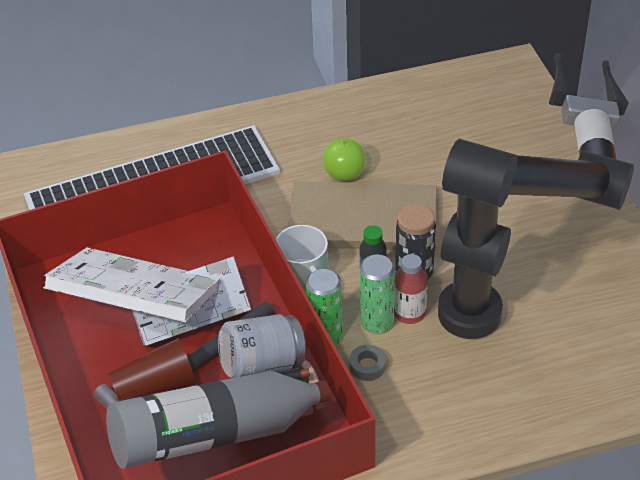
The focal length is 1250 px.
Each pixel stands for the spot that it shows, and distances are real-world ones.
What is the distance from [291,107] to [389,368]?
63.9cm

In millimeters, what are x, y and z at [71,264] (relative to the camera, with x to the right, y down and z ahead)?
(-381, 38, 1923)

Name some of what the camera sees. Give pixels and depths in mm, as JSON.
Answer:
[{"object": "cup", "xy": [153, 373], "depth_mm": 1836}]

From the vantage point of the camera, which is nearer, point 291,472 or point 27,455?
point 291,472

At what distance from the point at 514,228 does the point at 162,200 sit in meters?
0.598

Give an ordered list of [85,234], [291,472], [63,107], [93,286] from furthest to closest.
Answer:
[63,107]
[85,234]
[93,286]
[291,472]

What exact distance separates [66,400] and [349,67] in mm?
1577

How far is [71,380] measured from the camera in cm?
193.0

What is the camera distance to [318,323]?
1843 millimetres

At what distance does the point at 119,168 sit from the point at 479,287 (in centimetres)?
71.2

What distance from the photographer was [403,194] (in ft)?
7.089

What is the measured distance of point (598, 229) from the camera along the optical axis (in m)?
2.118

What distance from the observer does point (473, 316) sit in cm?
195.1

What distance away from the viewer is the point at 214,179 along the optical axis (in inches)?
84.04

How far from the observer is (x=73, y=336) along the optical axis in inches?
78.33

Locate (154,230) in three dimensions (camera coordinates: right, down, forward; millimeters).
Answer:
(-283, -16, 2144)

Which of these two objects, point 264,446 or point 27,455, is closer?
point 264,446

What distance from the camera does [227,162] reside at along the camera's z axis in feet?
6.889
